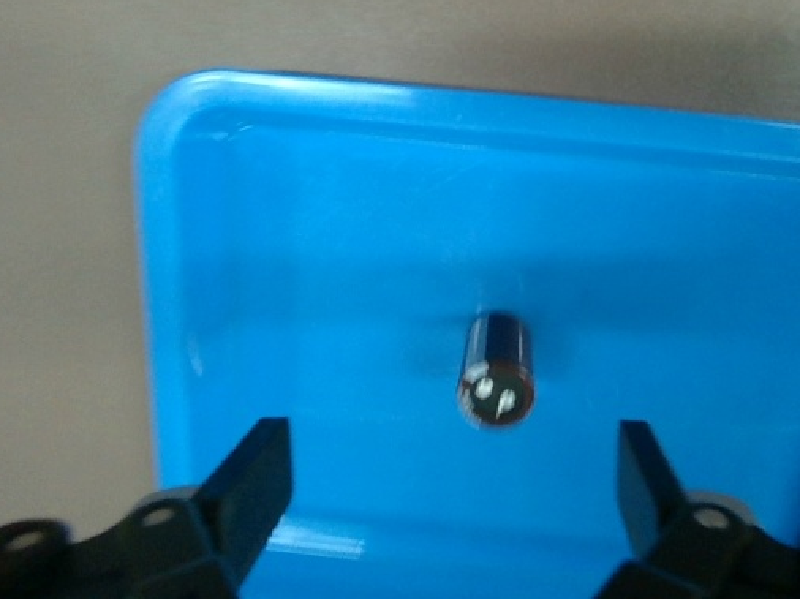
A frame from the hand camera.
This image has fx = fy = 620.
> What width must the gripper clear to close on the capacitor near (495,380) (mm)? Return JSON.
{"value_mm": 27}
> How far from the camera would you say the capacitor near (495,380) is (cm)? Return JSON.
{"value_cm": 23.6}
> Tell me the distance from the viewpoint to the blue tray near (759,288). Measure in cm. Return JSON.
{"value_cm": 27.1}
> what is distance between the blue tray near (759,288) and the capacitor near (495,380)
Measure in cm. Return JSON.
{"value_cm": 12.7}
